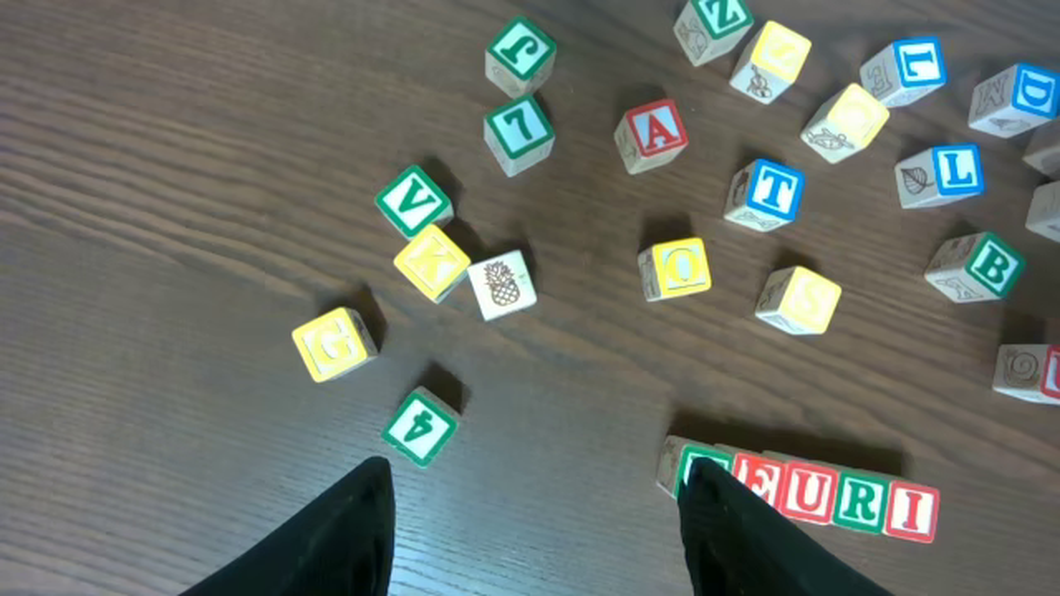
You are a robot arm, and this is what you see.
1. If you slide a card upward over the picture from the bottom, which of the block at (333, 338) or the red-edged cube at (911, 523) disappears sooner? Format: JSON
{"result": "the red-edged cube"}
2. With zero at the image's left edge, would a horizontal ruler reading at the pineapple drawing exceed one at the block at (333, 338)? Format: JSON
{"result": "yes"}
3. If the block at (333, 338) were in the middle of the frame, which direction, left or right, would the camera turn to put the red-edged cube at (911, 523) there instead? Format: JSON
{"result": "right"}
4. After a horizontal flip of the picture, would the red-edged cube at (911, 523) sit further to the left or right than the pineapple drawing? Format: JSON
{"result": "left"}
